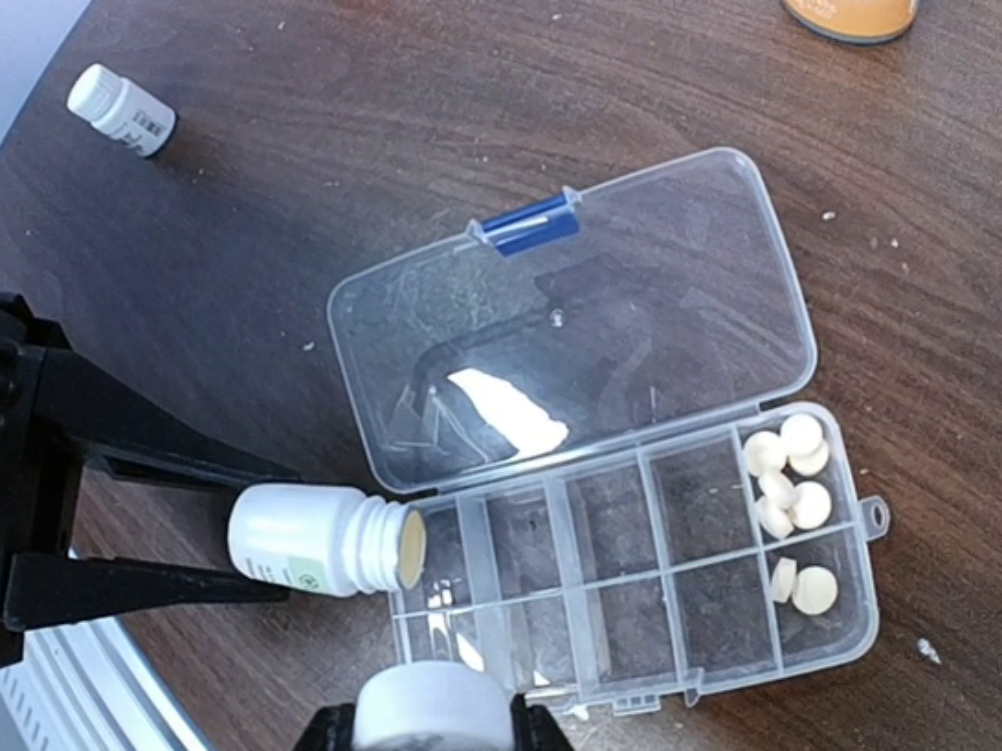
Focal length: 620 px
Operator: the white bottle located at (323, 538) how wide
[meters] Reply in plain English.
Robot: The physical width of the white bottle located at (323, 538) comes out to 0.028 meters.
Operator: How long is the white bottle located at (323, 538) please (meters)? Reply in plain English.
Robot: The estimated length of the white bottle located at (323, 538) is 0.053 meters.
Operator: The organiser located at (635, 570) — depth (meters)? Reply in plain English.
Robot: The camera is separated from the organiser located at (635, 570) by 0.157 meters.
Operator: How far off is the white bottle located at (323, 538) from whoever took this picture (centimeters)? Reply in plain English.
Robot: The z-distance from the camera to the white bottle located at (323, 538) is 15.0 centimeters.
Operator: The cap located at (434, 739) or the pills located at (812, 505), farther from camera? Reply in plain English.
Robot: In this photo, of the cap located at (434, 739) and the pills located at (812, 505), the more distant one is the pills.
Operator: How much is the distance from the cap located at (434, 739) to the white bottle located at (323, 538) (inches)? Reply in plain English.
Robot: A straight line from the cap located at (434, 739) to the white bottle located at (323, 538) would be 3.2 inches long.
